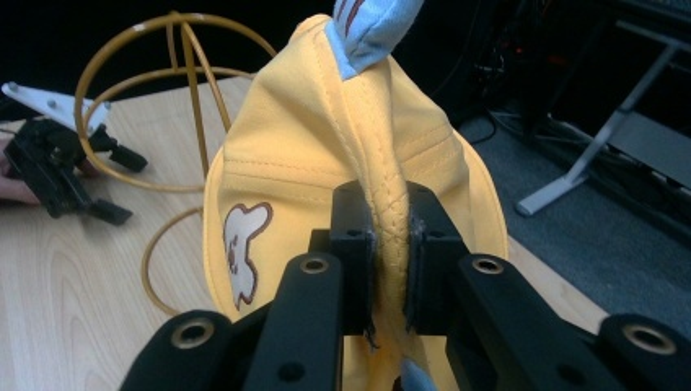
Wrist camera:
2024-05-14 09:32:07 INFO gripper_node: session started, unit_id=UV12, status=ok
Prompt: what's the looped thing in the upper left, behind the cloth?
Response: It's a yellow-brown hose or cable, coiled in loops.

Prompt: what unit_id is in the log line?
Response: The unit_id is UV12.

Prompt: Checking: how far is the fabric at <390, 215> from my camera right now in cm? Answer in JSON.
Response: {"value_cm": 9.3}

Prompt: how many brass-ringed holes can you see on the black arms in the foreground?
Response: four brass-ringed holes

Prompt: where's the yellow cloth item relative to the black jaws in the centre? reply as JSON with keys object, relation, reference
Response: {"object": "yellow cloth item", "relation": "between", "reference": "black gripper jaws"}

